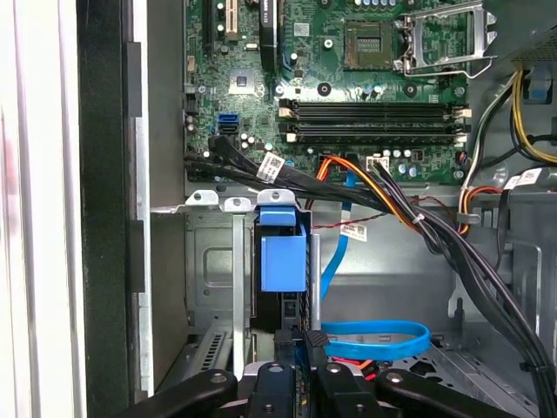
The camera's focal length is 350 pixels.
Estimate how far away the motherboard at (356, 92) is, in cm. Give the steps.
Physical span ≈ 24.3 cm
Opposite edges: (184, 92), (466, 92)
Apparent span = 466 − 184 = 282 px
Depth = focal length × physical span ÷ apparent span = 350 × 24.3 ÷ 282 = 30.2 cm
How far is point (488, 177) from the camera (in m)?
0.31
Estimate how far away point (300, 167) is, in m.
0.30
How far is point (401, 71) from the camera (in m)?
0.30
